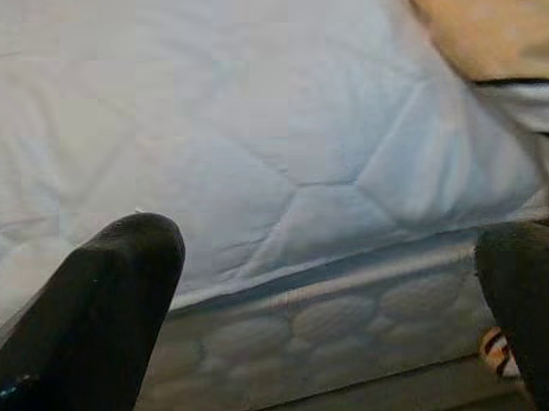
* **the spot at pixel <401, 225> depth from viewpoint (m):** 0.315
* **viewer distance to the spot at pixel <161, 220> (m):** 0.099
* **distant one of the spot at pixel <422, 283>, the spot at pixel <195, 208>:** spot at pixel <422, 283>
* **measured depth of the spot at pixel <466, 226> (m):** 0.325
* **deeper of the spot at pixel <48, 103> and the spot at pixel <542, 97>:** spot at pixel <48, 103>
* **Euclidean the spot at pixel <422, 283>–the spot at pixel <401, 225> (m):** 0.065
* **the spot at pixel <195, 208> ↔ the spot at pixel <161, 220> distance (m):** 0.205
